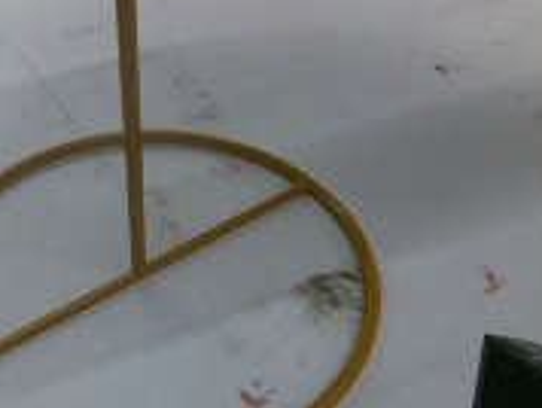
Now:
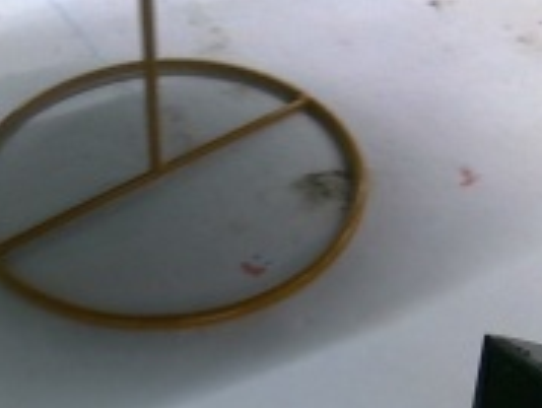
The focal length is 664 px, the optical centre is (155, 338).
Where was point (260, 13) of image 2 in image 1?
[252, 76]
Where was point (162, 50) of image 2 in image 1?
[145, 118]
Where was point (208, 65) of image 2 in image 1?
[197, 138]
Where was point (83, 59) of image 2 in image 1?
[56, 127]
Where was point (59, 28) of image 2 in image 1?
[29, 89]
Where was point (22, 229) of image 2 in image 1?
out of view
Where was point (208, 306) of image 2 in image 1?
out of view
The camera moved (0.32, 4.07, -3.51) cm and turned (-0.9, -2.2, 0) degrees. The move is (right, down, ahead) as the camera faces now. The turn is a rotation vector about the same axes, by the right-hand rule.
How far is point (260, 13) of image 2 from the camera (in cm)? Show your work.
In image 1: (252, 76)
Lens distortion: small
Without the rotation = (252, 76) rotated by (0.9, 2.2, 0) degrees = (279, 62)
Disparity in y = 62 − 13 = 49 px
Pixels from centre = 62 − 338 = -276 px
Depth = (focal length × move down − pixels from centre × move ahead) / disparity = (664 × 4.07 − (-276) × (-3.51)) / 49 = (2702.48 − 968.76) / 49 = 1733.72 / 49 = 35.4 cm
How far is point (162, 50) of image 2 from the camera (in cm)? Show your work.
In image 1: (145, 118)
Lens distortion: small
Without the rotation = (145, 118) rotated by (0.9, 2.2, 0) degrees = (171, 106)
Disparity in y = 106 − 50 = 56 px
Pixels from centre = 106 − 338 = -232 px
Depth = (focal length × move down − pixels from centre × move ahead) / disparity = (664 × 4.07 − (-232) × (-3.51)) / 56 = (2702.48 − 814.32) / 56 = 1888.16 / 56 = 33.7 cm
